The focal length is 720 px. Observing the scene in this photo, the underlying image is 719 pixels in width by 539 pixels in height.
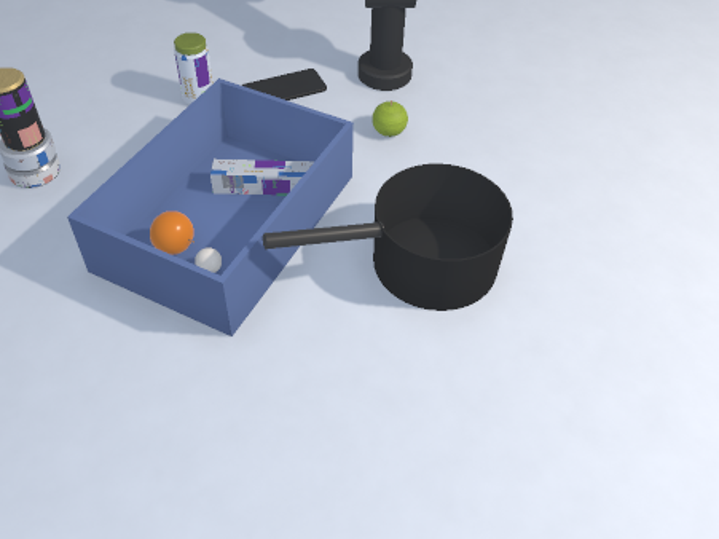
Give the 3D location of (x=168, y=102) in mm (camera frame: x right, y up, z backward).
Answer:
(-369, 321, -1380)

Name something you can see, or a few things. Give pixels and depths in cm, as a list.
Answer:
- jar (192,66): 130.0 cm
- phone (290,85): 141.4 cm
- box (255,176): 118.5 cm
- pot (428,227): 117.8 cm

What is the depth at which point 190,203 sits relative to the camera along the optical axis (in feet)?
3.935

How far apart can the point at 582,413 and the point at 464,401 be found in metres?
0.155

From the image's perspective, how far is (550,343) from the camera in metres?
1.040

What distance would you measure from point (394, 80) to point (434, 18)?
29.9 centimetres

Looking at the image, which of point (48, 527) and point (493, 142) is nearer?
point (48, 527)

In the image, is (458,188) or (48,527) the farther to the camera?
(458,188)

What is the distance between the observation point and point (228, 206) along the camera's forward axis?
3.928ft

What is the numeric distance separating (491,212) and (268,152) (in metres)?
0.424

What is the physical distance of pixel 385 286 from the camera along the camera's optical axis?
3.598ft

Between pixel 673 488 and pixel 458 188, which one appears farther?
pixel 458 188

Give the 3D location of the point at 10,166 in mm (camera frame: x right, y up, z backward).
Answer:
(-578, 170, -1185)

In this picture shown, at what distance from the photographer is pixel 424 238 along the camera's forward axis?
1161mm

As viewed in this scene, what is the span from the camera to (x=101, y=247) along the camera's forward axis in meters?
1.027

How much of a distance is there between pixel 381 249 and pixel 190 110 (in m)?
0.407

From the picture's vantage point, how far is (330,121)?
1.174 meters

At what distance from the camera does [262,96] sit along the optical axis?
120.4cm
